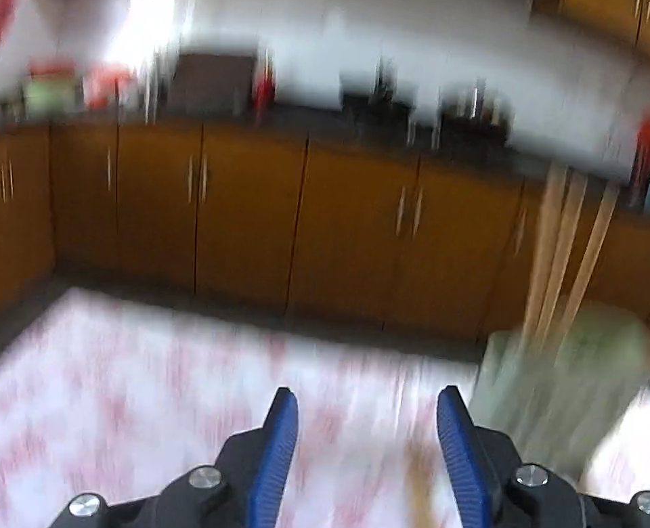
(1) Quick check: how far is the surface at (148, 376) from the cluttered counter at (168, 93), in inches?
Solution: About 68.8 in.
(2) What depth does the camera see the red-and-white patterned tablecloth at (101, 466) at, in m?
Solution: About 0.255 m.
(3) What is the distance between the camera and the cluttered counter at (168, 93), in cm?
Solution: About 174.5 cm.
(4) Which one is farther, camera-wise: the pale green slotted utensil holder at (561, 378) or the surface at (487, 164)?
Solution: The surface at (487, 164).
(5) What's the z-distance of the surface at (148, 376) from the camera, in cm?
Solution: About 36.2 cm.
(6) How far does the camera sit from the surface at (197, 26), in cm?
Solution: About 169.5 cm.
